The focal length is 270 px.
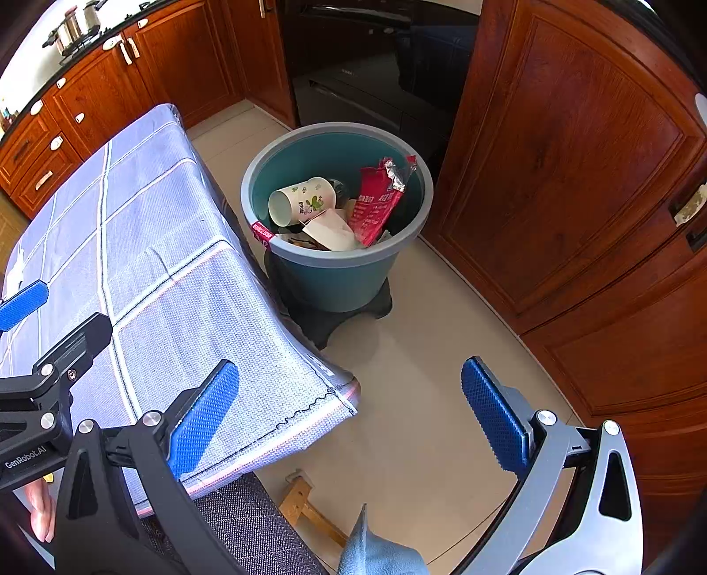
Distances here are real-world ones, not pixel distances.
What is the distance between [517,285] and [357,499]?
59.2cm

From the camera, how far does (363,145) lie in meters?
0.362

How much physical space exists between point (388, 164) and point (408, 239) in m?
0.083

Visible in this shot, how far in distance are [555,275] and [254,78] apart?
120.2cm

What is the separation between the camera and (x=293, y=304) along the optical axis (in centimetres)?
53.7

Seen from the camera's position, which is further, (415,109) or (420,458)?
(420,458)

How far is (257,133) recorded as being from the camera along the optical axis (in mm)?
978

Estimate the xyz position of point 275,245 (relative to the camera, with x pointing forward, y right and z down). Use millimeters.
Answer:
(264, -75, -39)

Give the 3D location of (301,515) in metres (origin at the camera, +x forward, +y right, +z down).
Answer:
(0.387, -0.097, 0.454)

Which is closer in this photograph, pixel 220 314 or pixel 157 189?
pixel 220 314

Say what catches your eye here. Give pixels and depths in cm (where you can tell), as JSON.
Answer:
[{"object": "red snack bag", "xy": [380, 199]}, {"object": "teal trash bin", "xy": [345, 270]}, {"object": "blue cloth", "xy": [376, 553]}, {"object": "padded chair seat", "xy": [252, 527]}, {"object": "paper cup", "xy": [305, 201], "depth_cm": 35.5}]

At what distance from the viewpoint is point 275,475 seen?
1.673 feet

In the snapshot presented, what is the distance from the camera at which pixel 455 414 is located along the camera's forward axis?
56.2 cm

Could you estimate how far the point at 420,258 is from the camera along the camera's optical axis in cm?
72.4

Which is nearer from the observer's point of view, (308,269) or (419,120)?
(308,269)

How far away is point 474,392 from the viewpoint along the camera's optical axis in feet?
0.301

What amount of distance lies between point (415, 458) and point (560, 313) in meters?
0.445

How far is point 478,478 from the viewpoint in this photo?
1.601 ft
